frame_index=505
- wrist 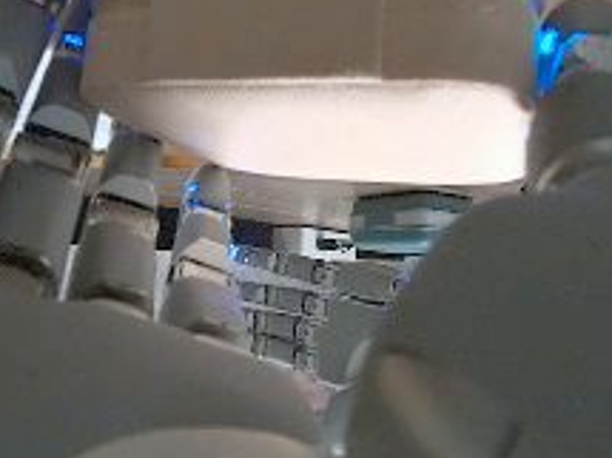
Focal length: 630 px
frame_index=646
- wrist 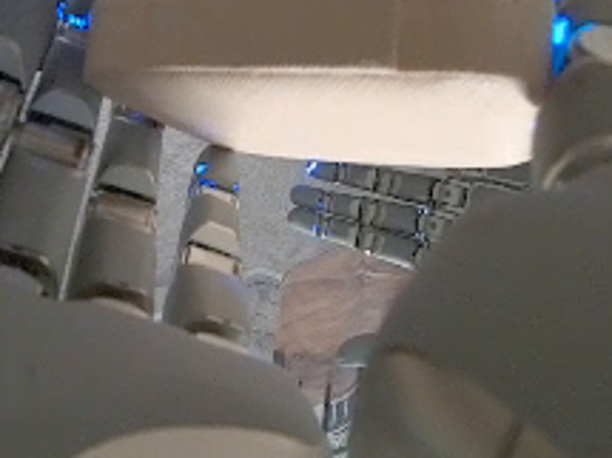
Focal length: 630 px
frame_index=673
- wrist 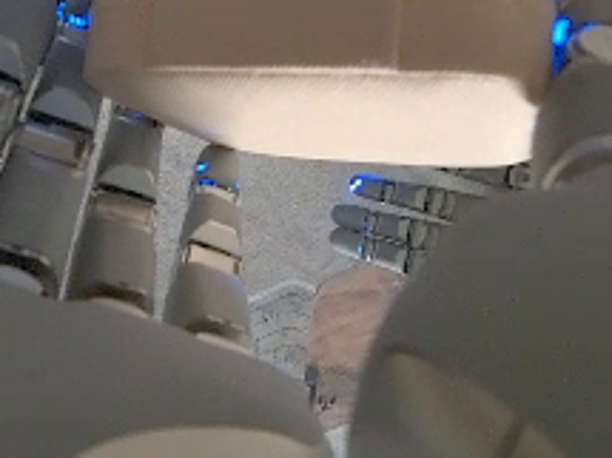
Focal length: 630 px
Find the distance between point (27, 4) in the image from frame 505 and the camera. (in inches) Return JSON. {"estimate_in": 4.4}
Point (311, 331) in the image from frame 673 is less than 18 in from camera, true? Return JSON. {"estimate": false}
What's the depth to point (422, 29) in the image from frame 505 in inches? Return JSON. {"estimate_in": 4.0}
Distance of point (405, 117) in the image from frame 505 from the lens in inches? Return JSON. {"estimate_in": 4.7}
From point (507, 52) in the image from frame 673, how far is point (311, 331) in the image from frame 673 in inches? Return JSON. {"estimate_in": 29.3}
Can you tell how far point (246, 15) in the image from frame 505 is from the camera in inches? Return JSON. {"estimate_in": 4.3}
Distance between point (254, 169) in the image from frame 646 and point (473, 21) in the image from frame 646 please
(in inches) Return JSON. {"estimate_in": 27.5}
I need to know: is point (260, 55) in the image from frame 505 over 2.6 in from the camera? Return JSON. {"estimate": true}
